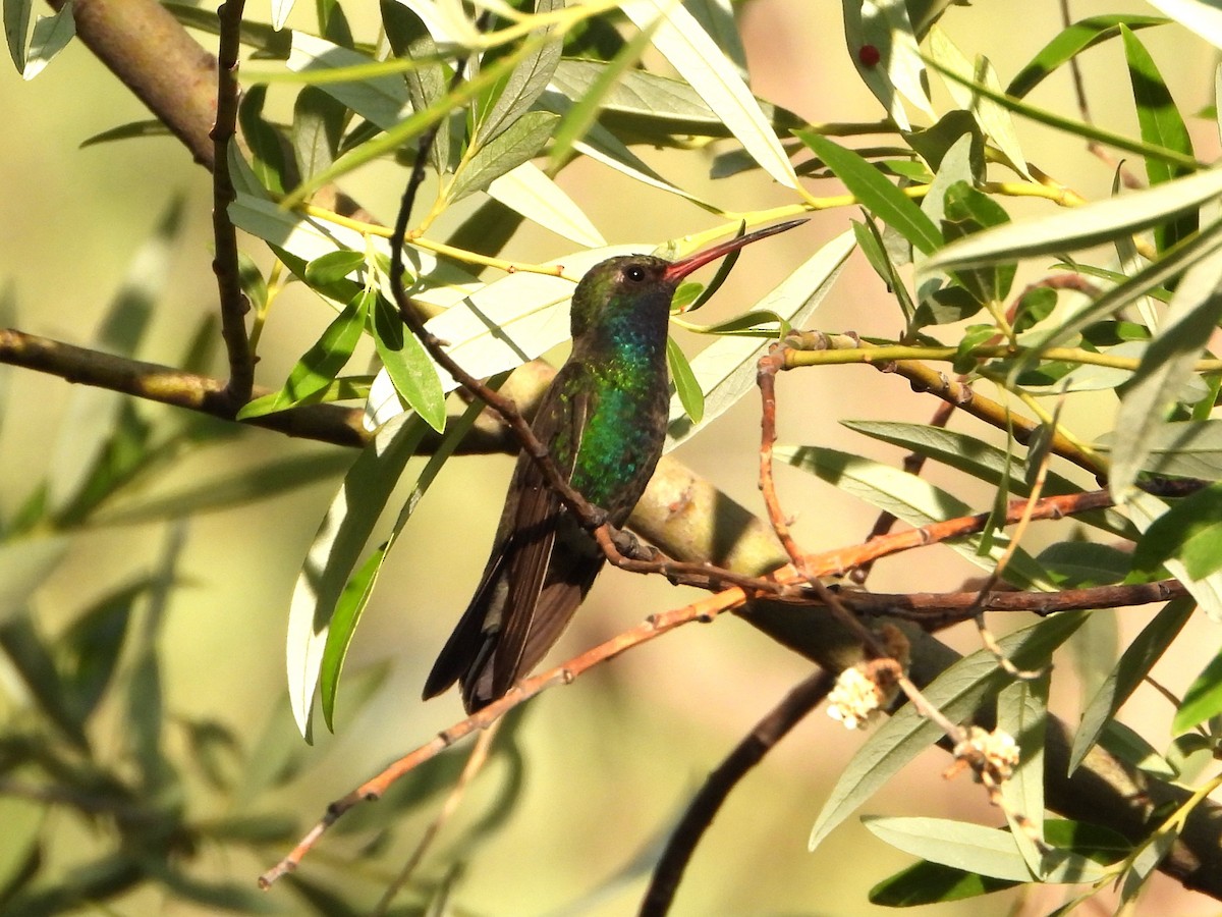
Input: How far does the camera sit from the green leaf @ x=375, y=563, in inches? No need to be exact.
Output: 9 in.
